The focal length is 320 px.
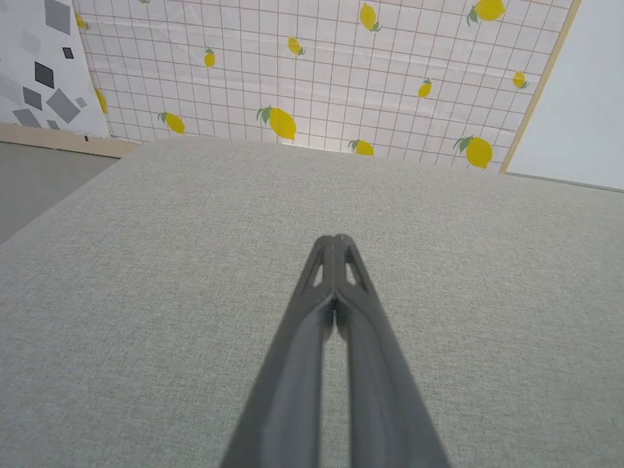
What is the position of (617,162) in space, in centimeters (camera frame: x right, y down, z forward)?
(109.3, -25.6, 105.0)

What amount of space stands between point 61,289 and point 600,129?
56.62 inches

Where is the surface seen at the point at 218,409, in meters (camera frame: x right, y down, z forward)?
(-0.053, 0.099, 0.184)

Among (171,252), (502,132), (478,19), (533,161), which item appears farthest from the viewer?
(533,161)

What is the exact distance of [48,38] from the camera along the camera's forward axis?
2.942 ft

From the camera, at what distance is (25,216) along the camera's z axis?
889 millimetres

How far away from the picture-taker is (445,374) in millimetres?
200

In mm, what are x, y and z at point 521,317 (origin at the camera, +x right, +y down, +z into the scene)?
(158, 63, 233)

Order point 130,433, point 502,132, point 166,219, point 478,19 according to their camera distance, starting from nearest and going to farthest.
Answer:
point 130,433 < point 166,219 < point 478,19 < point 502,132

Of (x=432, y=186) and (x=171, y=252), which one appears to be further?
(x=432, y=186)

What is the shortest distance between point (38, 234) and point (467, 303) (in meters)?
0.371

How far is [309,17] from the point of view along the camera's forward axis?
0.784 metres

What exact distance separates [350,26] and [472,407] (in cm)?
86.9

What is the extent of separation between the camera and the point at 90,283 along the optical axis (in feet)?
0.801

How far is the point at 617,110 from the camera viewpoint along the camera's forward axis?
0.948 m

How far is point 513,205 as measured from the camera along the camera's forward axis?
0.362m

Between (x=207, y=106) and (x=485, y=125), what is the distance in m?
0.825

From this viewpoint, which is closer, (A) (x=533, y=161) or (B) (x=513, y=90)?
(B) (x=513, y=90)

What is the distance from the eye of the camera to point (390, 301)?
0.783ft

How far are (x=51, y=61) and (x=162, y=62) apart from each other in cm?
35.9

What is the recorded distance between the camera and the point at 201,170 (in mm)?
384

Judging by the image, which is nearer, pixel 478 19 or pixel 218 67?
pixel 478 19

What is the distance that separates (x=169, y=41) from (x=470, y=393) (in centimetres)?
104.5
